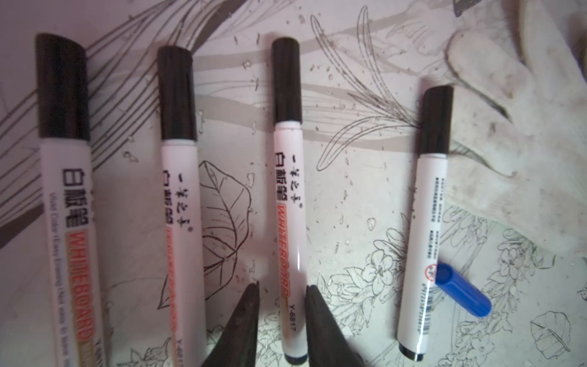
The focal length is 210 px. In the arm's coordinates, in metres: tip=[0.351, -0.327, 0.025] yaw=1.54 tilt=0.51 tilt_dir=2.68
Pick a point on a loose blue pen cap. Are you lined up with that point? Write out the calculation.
Loose blue pen cap: pixel (460, 294)
Going straight down, the gripper lands at: (283, 296)
Gap right in the picture ~ 0.104 m
Gap up in the picture ~ -0.012 m
Picture right, in the arm's axes = (cos(yaw), sin(yaw)) = (cos(1.54), sin(1.54)) = (0.031, 1.000)
Picture up, in the arm's axes = (-sin(yaw), cos(yaw)) = (-1.000, 0.031)
Move = gap right * picture right + gap up * picture up = 0.104 * (0.031, 1.000) + (-0.012) * (-1.000, 0.031) = (0.015, 0.104) m
New position = tip + move = (0.351, -0.327) + (0.015, 0.104) = (0.366, -0.223) m
Length of the move = sqrt(0.015**2 + 0.104**2) = 0.105 m
Lined up (within 0.02 m)? 0.105 >= 0.02, so no
